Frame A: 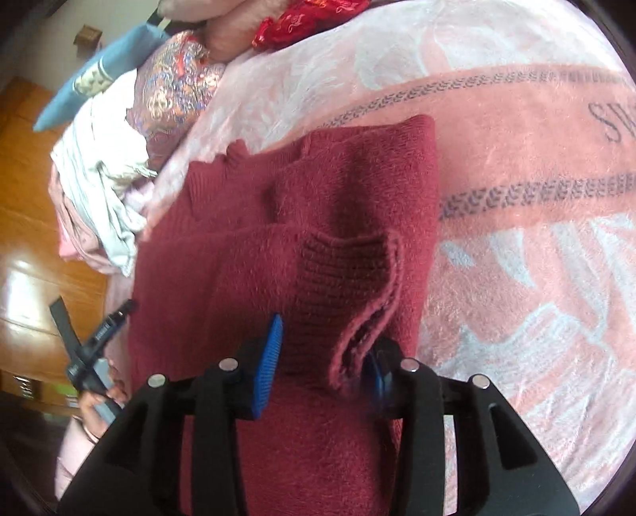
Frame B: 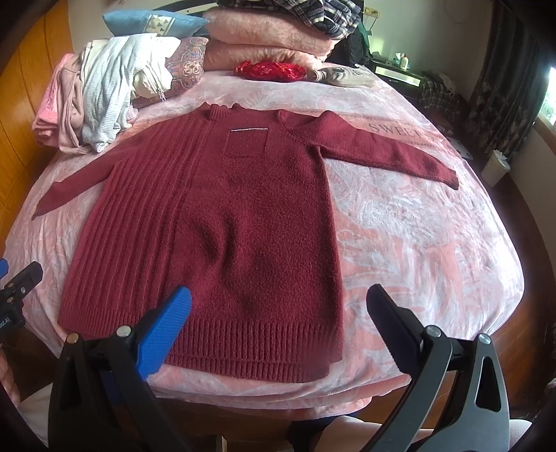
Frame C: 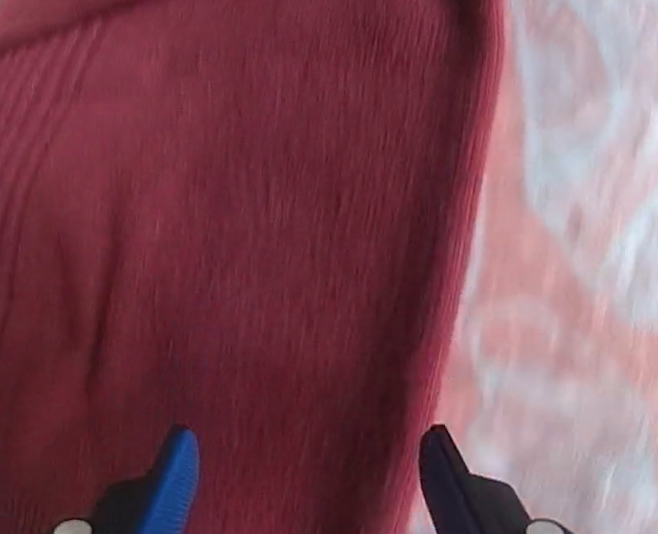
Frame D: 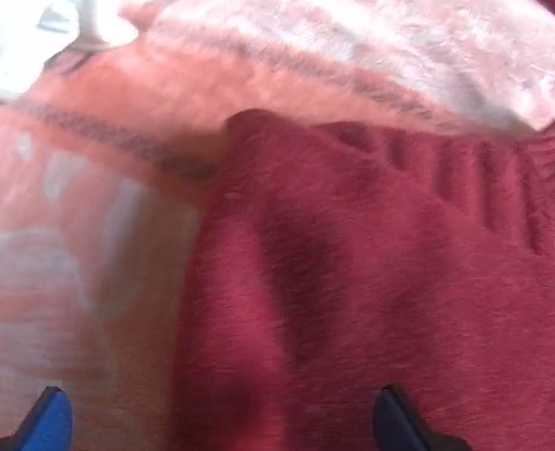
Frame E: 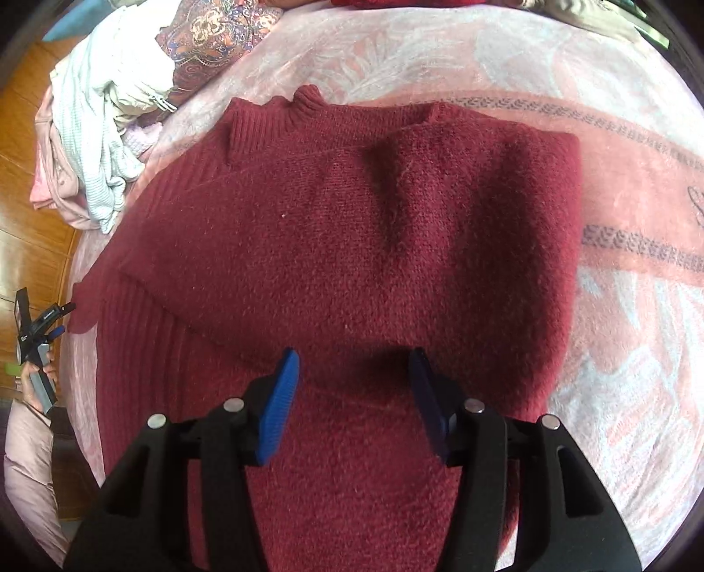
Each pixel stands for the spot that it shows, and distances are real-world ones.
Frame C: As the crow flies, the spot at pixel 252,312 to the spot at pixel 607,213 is 13.8 cm.
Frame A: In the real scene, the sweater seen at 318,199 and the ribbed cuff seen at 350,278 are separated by 6.1 cm, point to point.
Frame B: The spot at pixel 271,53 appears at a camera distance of 70.5 cm.
